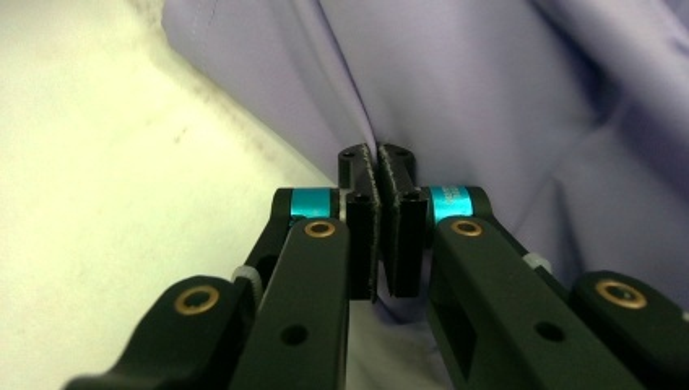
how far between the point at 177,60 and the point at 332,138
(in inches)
3.4

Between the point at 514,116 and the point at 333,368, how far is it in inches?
3.3

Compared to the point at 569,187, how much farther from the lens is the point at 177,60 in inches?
2.4

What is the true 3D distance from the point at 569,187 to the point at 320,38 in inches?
3.3

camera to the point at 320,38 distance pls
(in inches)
4.3

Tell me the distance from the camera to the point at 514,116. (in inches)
3.8

